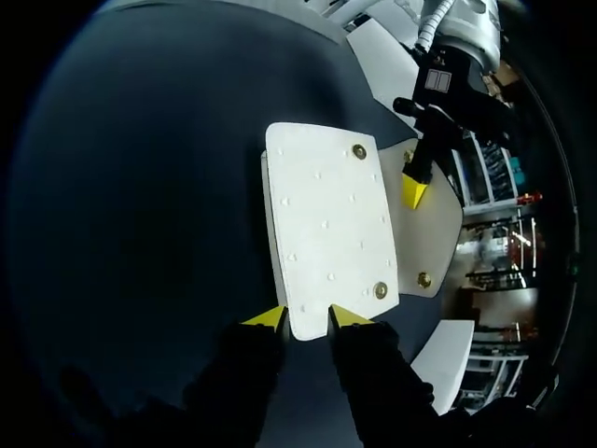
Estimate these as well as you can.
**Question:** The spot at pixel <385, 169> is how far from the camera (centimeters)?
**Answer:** 23.2 centimetres.

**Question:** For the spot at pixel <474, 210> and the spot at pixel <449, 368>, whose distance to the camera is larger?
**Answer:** The spot at pixel <474, 210>.

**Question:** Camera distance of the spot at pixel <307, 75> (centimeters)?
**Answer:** 28.1 centimetres.

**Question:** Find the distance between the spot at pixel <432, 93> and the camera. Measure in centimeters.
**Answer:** 13.5 centimetres.

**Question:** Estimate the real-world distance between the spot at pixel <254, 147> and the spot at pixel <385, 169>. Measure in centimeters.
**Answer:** 16.5 centimetres.

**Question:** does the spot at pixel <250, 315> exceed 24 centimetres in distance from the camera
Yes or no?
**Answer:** No.

